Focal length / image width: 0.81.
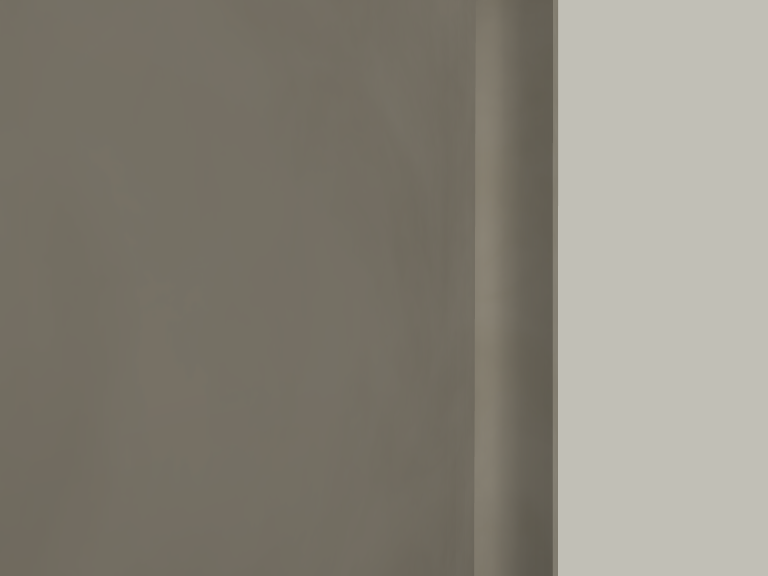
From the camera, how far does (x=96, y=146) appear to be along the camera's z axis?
47.8 cm

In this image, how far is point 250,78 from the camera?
0.651m

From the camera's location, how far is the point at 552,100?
4.639 feet

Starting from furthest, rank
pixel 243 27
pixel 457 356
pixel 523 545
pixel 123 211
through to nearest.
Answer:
pixel 523 545 → pixel 457 356 → pixel 243 27 → pixel 123 211

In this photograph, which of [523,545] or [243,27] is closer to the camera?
[243,27]

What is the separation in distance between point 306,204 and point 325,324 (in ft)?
0.499

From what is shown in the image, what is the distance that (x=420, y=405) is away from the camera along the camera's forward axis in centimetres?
108.3

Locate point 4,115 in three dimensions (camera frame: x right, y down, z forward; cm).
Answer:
(-24.9, -11.3, 41.2)

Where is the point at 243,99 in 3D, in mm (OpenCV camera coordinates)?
(-143, -192, 641)

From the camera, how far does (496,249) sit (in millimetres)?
1462

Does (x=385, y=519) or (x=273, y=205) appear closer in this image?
(x=273, y=205)

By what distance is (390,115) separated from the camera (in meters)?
0.972

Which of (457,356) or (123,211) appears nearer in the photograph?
(123,211)

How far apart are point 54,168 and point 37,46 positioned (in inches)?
3.27

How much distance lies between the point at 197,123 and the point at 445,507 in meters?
0.890

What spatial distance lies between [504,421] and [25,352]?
1176 mm

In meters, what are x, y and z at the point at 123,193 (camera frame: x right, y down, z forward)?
(-0.208, -0.075, 0.501)

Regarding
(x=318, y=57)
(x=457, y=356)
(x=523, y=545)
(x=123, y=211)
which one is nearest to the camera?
(x=123, y=211)

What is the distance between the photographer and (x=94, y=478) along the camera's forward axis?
475 mm

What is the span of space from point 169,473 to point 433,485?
2.244 feet

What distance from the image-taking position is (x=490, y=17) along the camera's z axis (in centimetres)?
147.8

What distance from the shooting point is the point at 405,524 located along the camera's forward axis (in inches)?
40.21

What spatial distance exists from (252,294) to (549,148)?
0.971 meters
